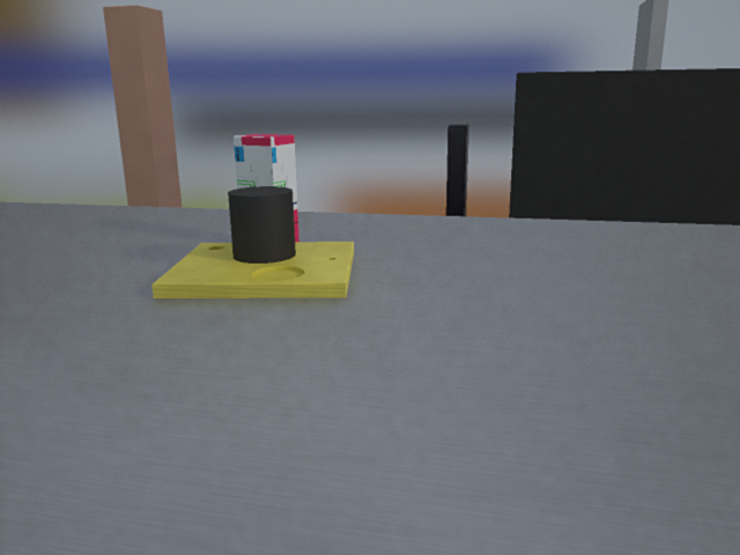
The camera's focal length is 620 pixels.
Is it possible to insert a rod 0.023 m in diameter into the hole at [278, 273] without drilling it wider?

yes

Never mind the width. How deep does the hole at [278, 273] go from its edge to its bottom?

roughly 0.004 m

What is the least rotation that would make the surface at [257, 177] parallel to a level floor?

roughly 90°

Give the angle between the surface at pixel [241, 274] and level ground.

roughly 0°

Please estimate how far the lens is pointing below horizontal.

roughly 17°

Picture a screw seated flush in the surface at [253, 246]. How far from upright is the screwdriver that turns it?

roughly 90°

